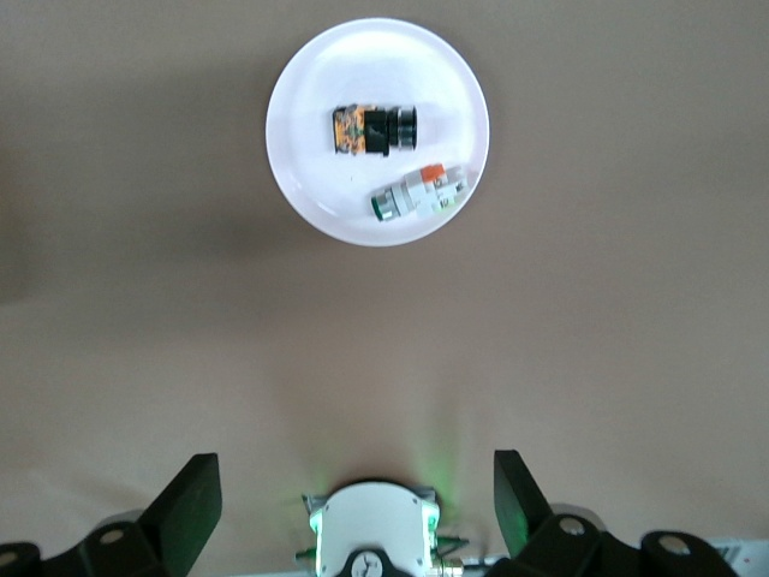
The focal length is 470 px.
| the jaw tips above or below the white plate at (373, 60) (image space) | below |
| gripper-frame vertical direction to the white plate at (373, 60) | up |
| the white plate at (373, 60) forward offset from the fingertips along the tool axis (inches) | 9 |
